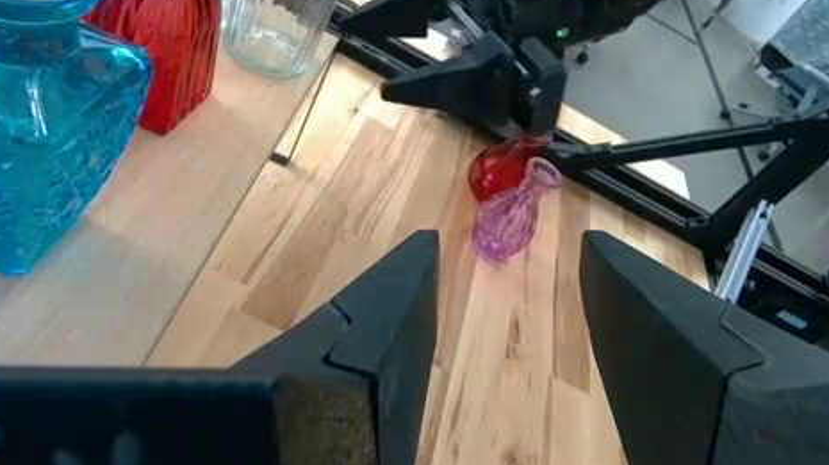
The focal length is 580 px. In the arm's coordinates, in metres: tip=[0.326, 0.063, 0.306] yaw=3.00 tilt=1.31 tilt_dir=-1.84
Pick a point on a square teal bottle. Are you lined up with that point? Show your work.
Square teal bottle: pixel (20, 88)
Going straight down, the gripper lands: below the image
Offset right in the image ~ -0.132 m
Offset up in the image ~ 0.080 m
Image right, in the arm's axes = (cos(yaw), sin(yaw)) = (cos(3.00), sin(3.00)) = (-0.990, 0.141)
Image up, in the arm's axes = (-sin(yaw), cos(yaw)) = (-0.141, -0.990)
Move = offset right * image right + offset up * image up = -0.132 * (-0.990, 0.141) + 0.080 * (-0.141, -0.990) = (0.119, -0.098) m
Target = tip + move = (0.326, 0.063) + (0.119, -0.098) = (0.445, -0.035) m
Distance to move = sqrt(0.119**2 + (-0.098)**2) = 0.154 m
Lined up (within 0.02 m)? 0.154 >= 0.02, so no
